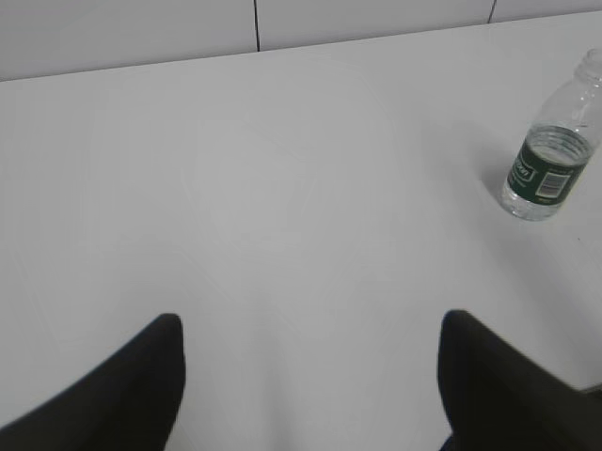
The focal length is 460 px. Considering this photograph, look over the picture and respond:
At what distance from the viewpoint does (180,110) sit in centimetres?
58.2

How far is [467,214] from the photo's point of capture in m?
0.46

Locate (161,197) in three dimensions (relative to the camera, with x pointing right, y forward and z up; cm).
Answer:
(-14.3, 47.5, 1.3)

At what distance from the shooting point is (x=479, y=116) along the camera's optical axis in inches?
22.32

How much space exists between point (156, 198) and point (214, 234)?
0.08 metres

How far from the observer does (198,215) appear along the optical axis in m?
0.46

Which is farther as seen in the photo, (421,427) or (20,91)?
(20,91)

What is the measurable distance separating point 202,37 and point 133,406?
640mm

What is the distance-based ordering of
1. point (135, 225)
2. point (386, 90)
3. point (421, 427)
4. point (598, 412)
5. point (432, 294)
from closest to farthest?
point (598, 412) < point (421, 427) < point (432, 294) < point (135, 225) < point (386, 90)

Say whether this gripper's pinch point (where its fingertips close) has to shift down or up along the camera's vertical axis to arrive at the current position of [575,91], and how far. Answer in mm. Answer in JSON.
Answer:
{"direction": "up", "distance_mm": 130}

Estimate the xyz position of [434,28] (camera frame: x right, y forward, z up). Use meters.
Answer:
(0.208, 0.730, 0.284)

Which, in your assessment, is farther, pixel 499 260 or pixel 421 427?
pixel 499 260

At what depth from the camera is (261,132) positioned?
550 millimetres

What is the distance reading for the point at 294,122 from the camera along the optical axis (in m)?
0.56

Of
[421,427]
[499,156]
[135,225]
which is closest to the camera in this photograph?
[421,427]

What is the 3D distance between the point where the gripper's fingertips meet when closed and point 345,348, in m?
0.25

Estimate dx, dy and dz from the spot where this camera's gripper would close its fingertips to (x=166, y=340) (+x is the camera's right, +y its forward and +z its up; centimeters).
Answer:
(-3.3, -1.5, 0.6)

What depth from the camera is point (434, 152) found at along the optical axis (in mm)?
520

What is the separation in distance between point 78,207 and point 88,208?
1.1 centimetres

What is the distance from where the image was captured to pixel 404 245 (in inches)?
16.90

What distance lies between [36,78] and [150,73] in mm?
154

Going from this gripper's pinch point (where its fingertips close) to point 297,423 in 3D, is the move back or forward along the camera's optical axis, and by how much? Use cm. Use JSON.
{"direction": "forward", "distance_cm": 20.2}

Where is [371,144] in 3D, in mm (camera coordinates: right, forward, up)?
(81, 533, 76)

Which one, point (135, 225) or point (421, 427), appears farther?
point (135, 225)

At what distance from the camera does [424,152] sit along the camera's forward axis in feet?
1.71

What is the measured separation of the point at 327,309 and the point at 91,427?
320 mm

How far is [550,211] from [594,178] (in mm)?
96
